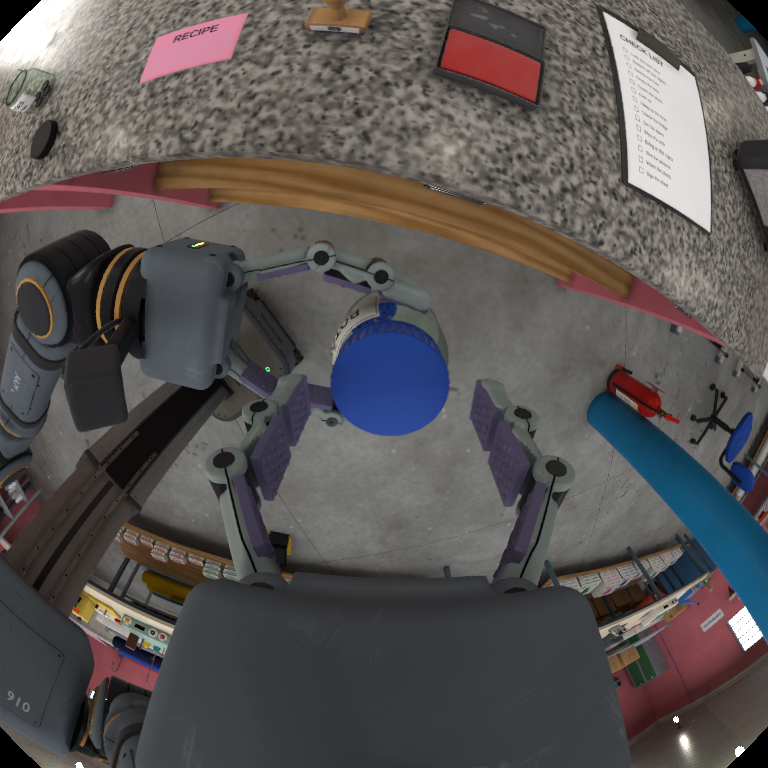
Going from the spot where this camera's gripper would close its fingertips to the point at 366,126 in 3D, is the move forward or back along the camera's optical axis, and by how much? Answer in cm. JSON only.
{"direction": "forward", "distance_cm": 7.6}

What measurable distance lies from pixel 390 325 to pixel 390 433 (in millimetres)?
59

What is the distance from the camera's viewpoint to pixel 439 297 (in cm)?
131.3

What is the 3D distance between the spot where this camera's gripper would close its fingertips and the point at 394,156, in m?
0.236

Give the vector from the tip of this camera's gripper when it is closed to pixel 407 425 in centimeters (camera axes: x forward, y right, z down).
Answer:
(2.8, 1.0, 1.1)

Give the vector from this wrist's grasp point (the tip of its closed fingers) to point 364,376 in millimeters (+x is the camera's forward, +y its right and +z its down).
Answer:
(14, -13, -15)

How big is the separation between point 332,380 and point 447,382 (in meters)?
0.058

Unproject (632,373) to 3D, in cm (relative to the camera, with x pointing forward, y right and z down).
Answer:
(151.7, 156.7, -6.6)

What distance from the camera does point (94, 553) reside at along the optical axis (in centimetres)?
38.0

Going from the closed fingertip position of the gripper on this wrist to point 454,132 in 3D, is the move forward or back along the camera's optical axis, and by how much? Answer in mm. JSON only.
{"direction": "forward", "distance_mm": 79}

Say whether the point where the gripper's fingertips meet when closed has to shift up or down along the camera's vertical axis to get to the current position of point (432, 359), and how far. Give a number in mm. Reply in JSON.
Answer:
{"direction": "up", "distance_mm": 23}

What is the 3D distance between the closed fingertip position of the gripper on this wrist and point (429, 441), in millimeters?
1527

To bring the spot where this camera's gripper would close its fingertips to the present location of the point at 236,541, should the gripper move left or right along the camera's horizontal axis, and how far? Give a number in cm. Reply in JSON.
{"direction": "left", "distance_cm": 4.2}

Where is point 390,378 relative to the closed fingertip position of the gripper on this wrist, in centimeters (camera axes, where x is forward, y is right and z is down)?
(1.4, 0.0, -1.4)

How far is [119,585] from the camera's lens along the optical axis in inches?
100.50

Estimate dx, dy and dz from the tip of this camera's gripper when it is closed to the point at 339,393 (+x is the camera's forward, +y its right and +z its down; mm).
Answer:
(19, -26, -6)

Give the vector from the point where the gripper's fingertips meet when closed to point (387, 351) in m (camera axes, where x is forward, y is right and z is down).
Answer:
(0.007, -0.002, -0.027)

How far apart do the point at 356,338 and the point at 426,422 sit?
0.193 feet

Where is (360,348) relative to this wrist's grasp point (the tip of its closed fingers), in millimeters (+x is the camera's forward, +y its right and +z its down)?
(7, -14, -28)

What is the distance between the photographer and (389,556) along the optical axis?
6.676 feet
